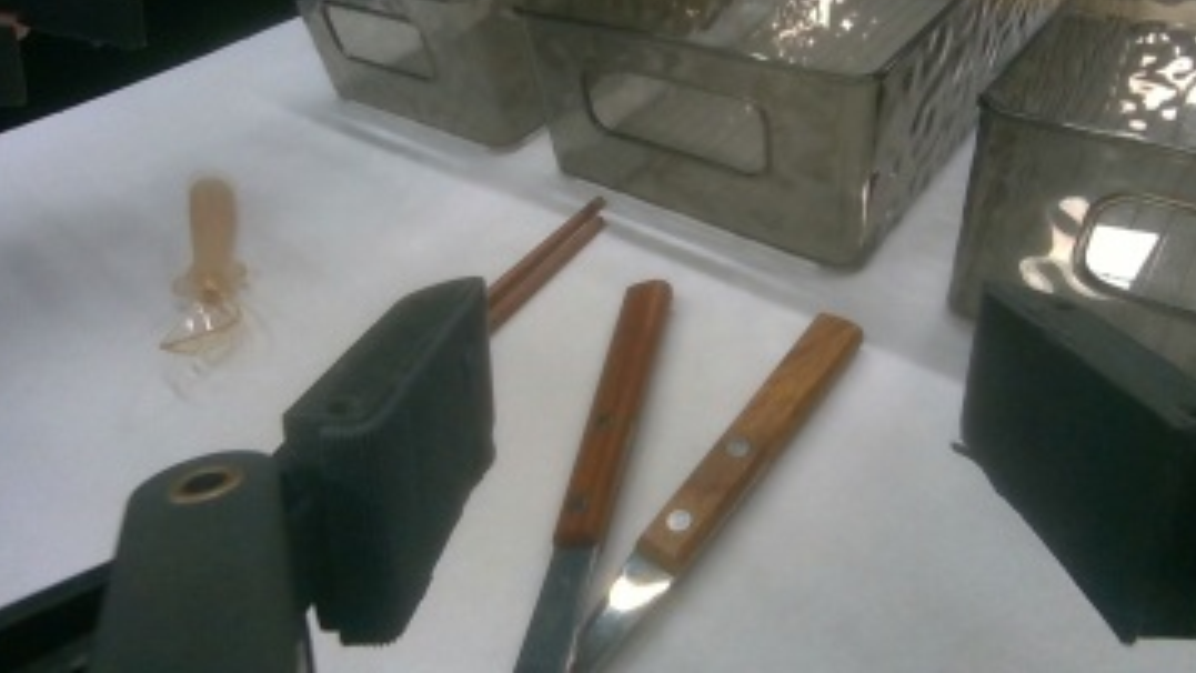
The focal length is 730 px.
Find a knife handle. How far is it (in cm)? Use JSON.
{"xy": [757, 434], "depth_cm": 19.9}
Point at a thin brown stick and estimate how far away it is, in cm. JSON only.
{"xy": [524, 281], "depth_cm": 27.4}
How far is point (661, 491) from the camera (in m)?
0.202
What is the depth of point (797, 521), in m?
0.191
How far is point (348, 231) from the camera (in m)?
0.318
